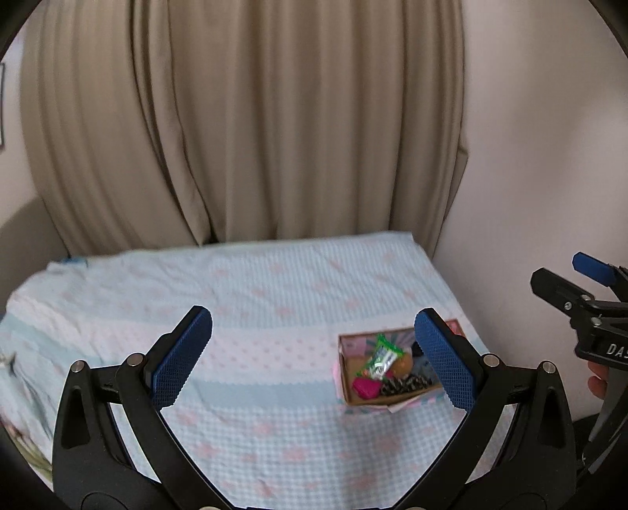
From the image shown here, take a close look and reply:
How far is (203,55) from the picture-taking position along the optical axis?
57.4cm

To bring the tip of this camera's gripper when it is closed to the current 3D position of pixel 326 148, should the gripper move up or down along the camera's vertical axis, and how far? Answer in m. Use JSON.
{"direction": "up", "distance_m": 0.383}

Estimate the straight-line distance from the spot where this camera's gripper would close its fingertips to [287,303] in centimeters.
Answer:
62.5

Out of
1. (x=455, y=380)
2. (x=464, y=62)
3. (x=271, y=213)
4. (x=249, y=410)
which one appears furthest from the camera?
(x=271, y=213)

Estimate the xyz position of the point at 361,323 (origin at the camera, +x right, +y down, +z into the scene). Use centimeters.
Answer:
(13.5, 22.7, 66.3)

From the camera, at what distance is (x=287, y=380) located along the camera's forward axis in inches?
21.04

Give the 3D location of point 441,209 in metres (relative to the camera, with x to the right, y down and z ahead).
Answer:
(0.538, -0.149, 0.920)

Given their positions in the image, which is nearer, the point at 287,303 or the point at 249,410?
the point at 249,410

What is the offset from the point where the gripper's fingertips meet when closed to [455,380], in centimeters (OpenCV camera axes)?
(5.3, 1.6, -6.2)

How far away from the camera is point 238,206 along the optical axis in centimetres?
90.3

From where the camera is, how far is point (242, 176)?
2.739 feet

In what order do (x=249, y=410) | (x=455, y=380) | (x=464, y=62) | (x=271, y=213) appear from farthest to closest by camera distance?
(x=271, y=213)
(x=464, y=62)
(x=249, y=410)
(x=455, y=380)

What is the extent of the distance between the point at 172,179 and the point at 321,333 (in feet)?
2.48

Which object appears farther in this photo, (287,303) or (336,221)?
(336,221)

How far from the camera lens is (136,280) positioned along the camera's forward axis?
0.80 meters

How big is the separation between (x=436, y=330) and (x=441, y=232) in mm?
1065

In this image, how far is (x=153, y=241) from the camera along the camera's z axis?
37.28 inches

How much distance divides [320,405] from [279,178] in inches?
30.63

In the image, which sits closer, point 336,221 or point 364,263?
point 364,263

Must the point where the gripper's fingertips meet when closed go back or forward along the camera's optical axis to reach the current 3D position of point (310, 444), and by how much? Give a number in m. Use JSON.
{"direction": "forward", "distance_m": 0.266}

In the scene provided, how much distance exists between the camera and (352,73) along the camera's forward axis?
2.091 feet

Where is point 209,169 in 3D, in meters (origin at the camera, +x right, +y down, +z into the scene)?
(-0.415, -0.298, 0.864)

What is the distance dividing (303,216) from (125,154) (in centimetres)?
79.9

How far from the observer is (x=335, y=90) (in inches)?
26.94

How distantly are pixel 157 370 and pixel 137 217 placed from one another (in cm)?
110.4

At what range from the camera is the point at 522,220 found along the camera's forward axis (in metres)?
0.52

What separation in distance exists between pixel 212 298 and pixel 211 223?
1.281ft
